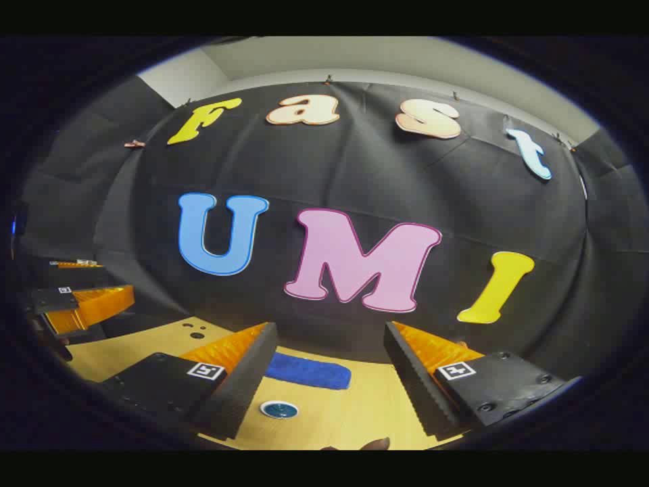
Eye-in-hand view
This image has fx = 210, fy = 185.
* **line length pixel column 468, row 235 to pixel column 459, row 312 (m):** 0.27
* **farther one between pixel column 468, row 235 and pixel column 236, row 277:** pixel column 236, row 277
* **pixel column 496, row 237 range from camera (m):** 0.45
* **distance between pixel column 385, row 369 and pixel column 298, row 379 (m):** 0.36
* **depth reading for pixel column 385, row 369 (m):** 0.63
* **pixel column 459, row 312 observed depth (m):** 0.49
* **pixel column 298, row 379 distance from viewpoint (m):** 0.51
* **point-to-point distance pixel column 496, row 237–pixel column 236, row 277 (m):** 0.82
